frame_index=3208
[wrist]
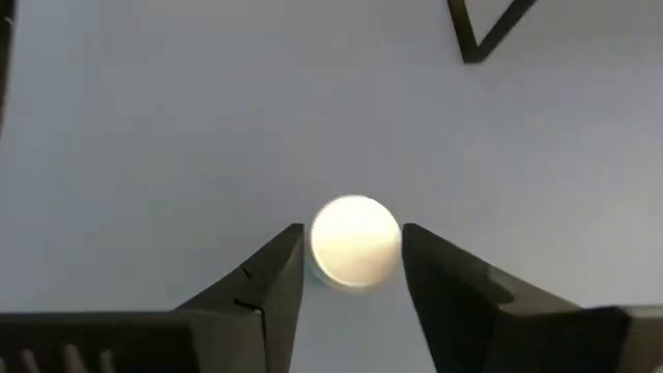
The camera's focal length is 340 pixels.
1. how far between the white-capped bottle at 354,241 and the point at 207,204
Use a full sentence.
A string stretched from the white-capped bottle at 354,241 to the point at 207,204 would measure 89 mm.
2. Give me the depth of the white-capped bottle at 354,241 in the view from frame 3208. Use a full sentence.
The distance between the camera and the white-capped bottle at 354,241 in the view from frame 3208 comes out to 97 mm.
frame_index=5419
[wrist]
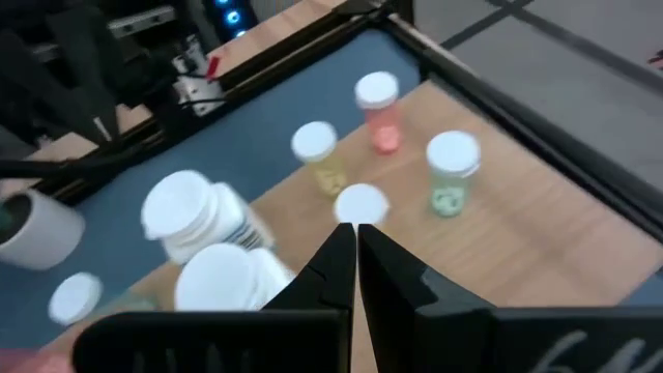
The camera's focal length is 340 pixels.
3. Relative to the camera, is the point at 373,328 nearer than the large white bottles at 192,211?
yes
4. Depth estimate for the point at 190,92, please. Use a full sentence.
The point at 190,92 appears at a camera distance of 551 mm.
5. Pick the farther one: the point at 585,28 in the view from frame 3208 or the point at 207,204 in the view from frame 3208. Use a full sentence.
Between the point at 207,204 in the view from frame 3208 and the point at 585,28 in the view from frame 3208, the one that lies farther from the camera is the point at 585,28 in the view from frame 3208.
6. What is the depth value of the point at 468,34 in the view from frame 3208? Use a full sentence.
The z-distance from the camera to the point at 468,34 in the view from frame 3208 is 201 mm.
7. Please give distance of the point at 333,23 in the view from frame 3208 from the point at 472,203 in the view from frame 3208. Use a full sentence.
The estimated distance from the point at 472,203 in the view from frame 3208 to the point at 333,23 in the view from frame 3208 is 128 mm.
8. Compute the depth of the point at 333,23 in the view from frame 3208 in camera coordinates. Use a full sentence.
Measured from the camera, the point at 333,23 in the view from frame 3208 is 195 mm away.
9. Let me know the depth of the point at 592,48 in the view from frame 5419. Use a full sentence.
By my estimate, the point at 592,48 in the view from frame 5419 is 1408 mm from the camera.
